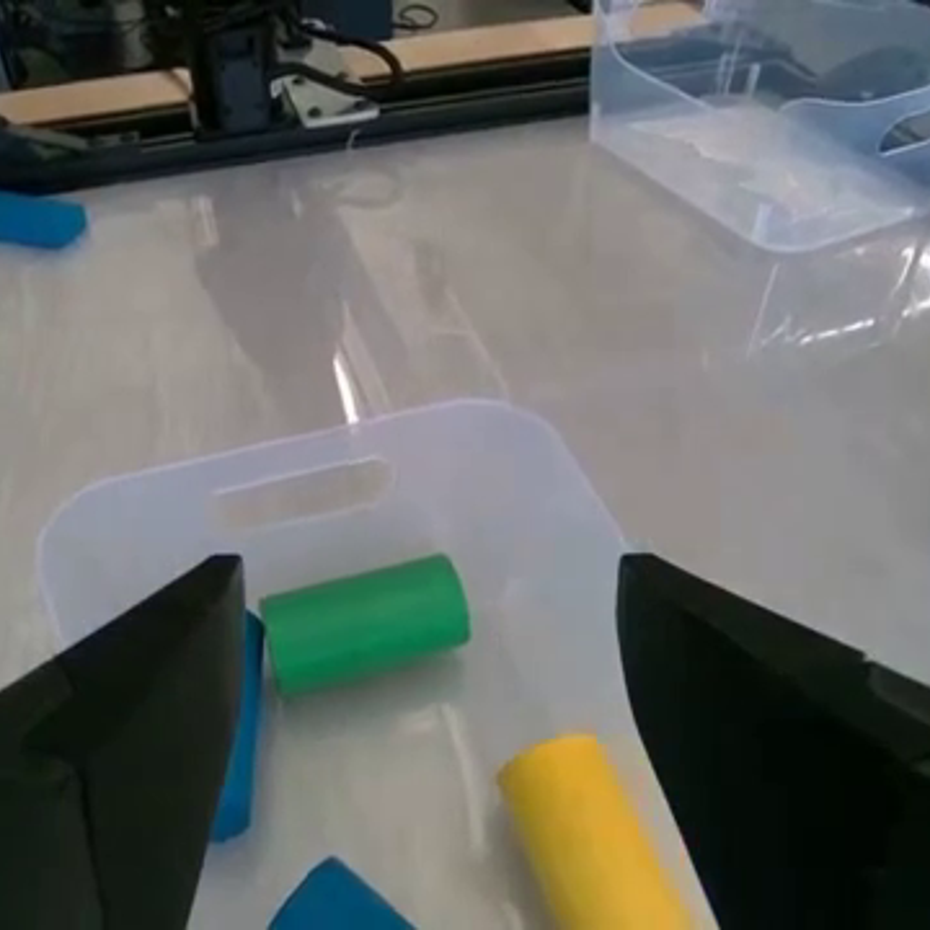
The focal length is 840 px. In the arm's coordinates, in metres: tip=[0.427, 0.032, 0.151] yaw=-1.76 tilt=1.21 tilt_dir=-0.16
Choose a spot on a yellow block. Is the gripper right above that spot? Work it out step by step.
Yellow block: at (587, 843)
Going straight down, the gripper lands: below the image
Error right in the image ~ 0.038 m
Error up in the image ~ 0.020 m
Image right, in the arm's axes = (cos(yaw), sin(yaw)) = (cos(-1.76), sin(-1.76)) = (-0.188, -0.982)
Image up, in the arm's axes = (-sin(yaw), cos(yaw)) = (0.982, -0.188)
Move = error right * image right + error up * image up = 0.038 * (-0.188, -0.982) + 0.020 * (0.982, -0.188) = (0.012, -0.041) m
Goal = tip + move = (0.427, 0.032) + (0.012, -0.041) = (0.439, -0.009) m
Distance to move = sqrt(0.012**2 + (-0.041)**2) = 0.043 m
Lined up (within 0.02 m)? 0.043 >= 0.02, so no
